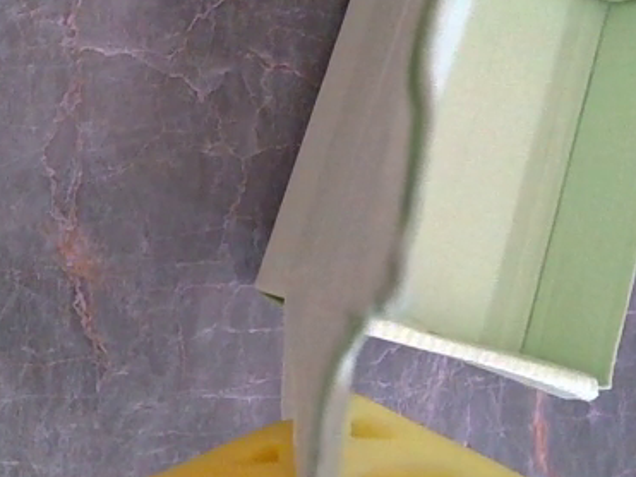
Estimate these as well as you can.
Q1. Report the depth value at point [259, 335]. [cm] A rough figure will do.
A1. 22

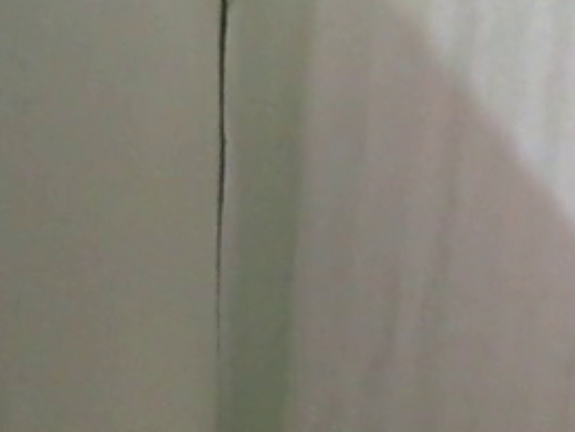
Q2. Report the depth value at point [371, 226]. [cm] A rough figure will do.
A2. 6

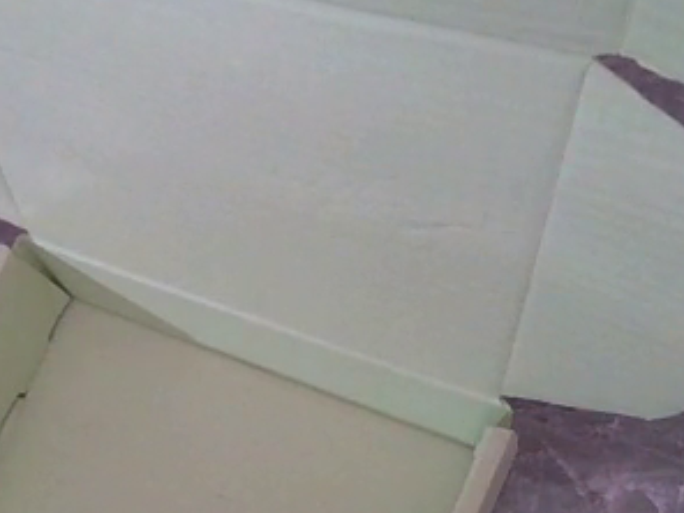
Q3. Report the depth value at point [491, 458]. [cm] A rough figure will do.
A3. 21

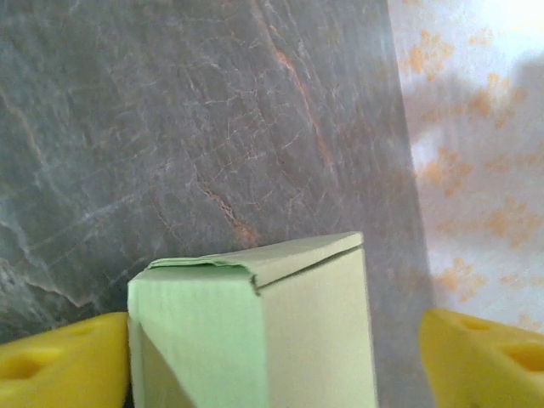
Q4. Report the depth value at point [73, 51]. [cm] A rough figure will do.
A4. 10

